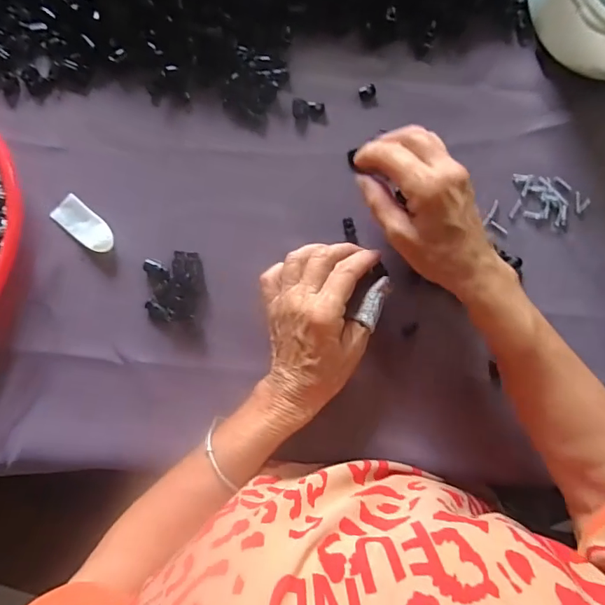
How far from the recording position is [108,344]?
38.4cm

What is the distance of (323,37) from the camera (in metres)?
0.384

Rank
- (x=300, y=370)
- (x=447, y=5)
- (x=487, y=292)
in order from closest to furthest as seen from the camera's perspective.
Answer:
(x=487, y=292)
(x=300, y=370)
(x=447, y=5)

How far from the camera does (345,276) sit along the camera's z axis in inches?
13.24

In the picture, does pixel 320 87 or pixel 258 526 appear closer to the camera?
pixel 258 526

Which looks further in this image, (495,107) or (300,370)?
(495,107)

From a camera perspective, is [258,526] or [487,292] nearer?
[258,526]

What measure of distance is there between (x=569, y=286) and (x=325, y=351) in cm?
22.6

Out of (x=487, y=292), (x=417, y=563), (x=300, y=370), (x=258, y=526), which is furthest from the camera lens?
(x=300, y=370)

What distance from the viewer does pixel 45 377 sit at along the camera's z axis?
38.1cm

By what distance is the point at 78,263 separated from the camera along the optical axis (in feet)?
1.259

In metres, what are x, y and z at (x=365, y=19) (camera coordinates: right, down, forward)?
(0.054, -0.243, 0.380)

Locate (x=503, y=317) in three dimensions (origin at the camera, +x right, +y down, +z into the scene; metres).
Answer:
(0.134, 0.009, 0.301)

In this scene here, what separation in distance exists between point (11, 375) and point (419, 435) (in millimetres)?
343

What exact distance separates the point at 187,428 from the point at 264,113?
0.275 m

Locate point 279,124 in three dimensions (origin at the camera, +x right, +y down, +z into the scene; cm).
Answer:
(-2.0, -15.5, 38.9)

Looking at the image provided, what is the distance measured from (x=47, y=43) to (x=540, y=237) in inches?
17.68

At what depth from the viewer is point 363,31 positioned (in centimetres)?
38.3

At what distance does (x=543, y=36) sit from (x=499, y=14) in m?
0.042

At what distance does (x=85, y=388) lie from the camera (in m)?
0.386

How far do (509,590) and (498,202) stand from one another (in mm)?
287

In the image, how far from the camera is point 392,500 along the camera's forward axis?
316 mm

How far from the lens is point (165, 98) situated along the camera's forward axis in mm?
384
